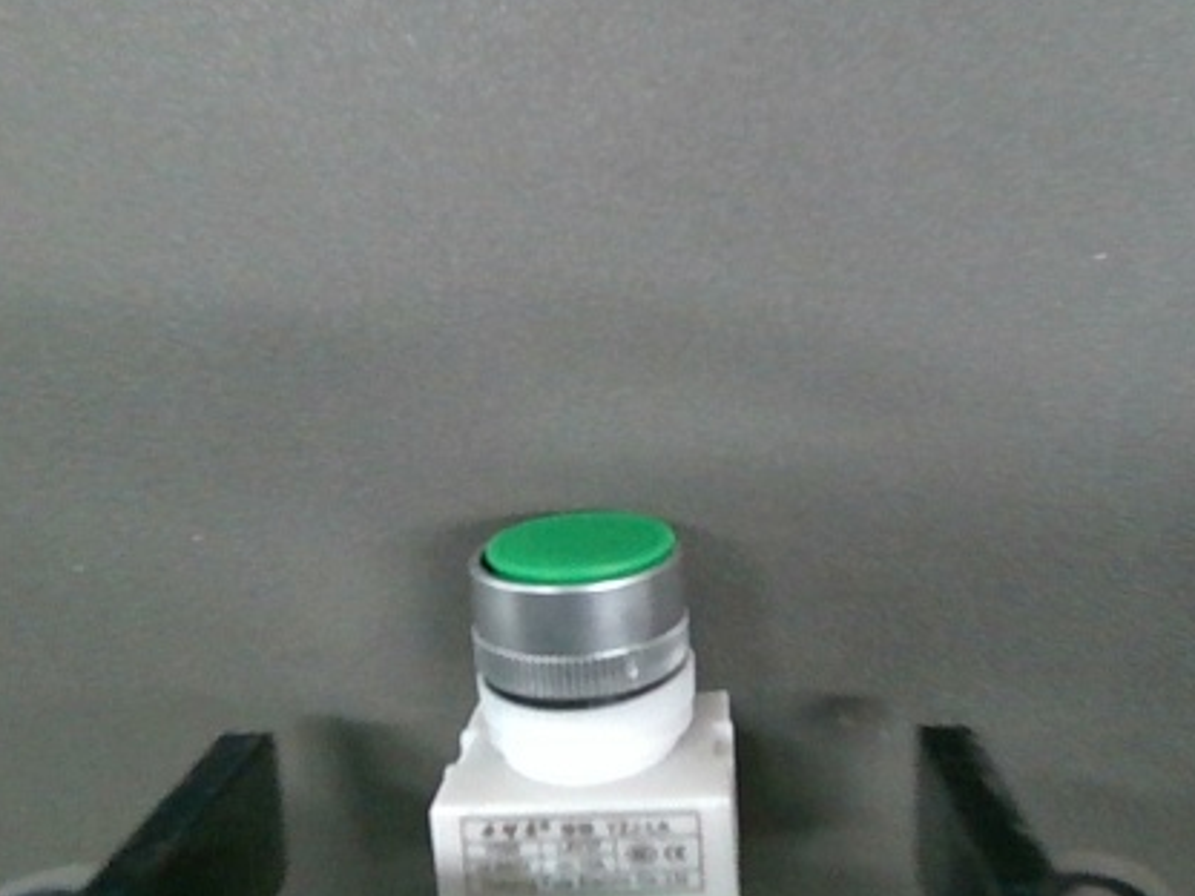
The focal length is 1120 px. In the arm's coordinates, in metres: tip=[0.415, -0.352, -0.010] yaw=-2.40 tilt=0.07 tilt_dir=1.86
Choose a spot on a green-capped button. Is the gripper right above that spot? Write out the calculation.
Green-capped button: pixel (570, 547)
Going straight down, the gripper lands at: (602, 806)
Offset right in the picture ≈ -0.001 m
Offset up in the picture ≈ 0.045 m
Picture right, in the arm's axes = (cos(yaw), sin(yaw)) = (cos(-2.40), sin(-2.40)) = (-0.737, -0.675)
Picture up, in the arm's axes = (-sin(yaw), cos(yaw)) = (0.675, -0.737)
Move = offset right × picture right + offset up × picture up = -0.001 × (-0.737, -0.675) + 0.045 × (0.675, -0.737) = (0.031, -0.032) m
Goal = tip + move = (0.415, -0.352) + (0.031, -0.032) = (0.446, -0.384) m
Length of the move = √(0.031² + (-0.032)²) = 0.045 m
Lined up (within 0.02 m)? 0.045 ≥ 0.02, so no
